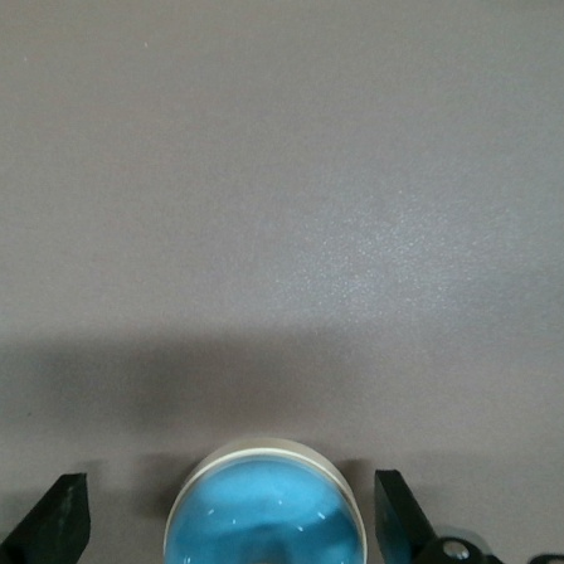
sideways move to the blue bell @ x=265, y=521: Right: 0.01 m
